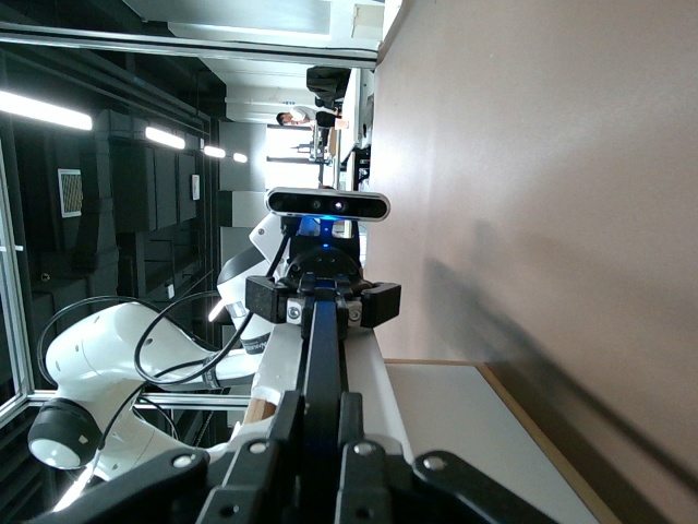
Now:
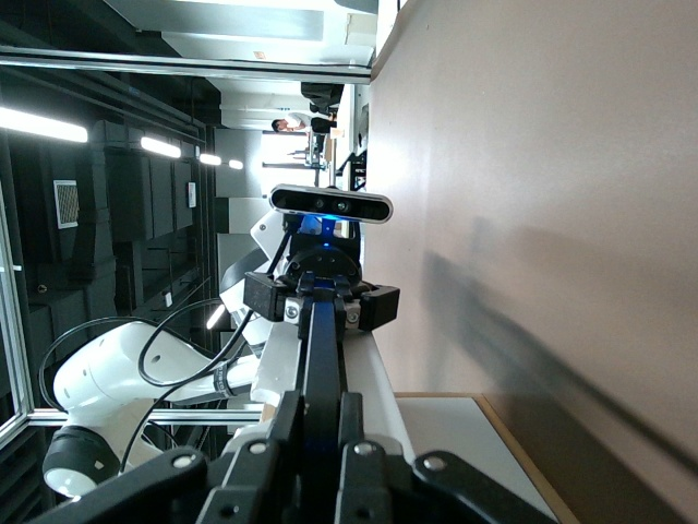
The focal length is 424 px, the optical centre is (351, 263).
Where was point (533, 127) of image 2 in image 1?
[544, 78]
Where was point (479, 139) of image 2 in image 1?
[486, 102]
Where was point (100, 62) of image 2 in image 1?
[103, 41]
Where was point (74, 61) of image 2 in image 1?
[76, 40]
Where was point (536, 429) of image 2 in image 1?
[540, 390]
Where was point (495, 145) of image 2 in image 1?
[503, 105]
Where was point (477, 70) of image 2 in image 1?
[485, 32]
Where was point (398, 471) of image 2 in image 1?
on the gripper
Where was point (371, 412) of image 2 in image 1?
moved
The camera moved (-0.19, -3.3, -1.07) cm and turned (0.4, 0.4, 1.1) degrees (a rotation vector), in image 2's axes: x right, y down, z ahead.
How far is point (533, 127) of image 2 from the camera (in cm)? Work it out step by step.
Match in image 1: (544, 78)
Lens distortion: small
Without the rotation = (544, 78) rotated by (-0.4, -0.4, -1.1) degrees = (536, 78)
Disparity in y = 78 − 127 = -49 px
Pixels from centre = 78 − 263 = -185 px
Depth = (focal length × move down − pixels from centre × move ahead) / disparity = (424 × (-3.3) − (-185) × (-1.07)) / (-49) = (-1399.2 − 197.95) / (-49) = -1597.15 / (-49) = 32.6 cm
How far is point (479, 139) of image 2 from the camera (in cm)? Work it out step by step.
Match in image 1: (486, 102)
Lens distortion: small
Without the rotation = (486, 102) rotated by (-0.4, -0.4, -1.1) degrees = (479, 103)
Disparity in y = 103 − 139 = -36 px
Pixels from centre = 103 − 263 = -160 px
Depth = (focal length × move down − pixels from centre × move ahead) / disparity = (424 × (-3.3) − (-160) × (-1.07)) / (-36) = (-1399.2 − 171.2) / (-36) = -1570.4 / (-36) = 43.6 cm
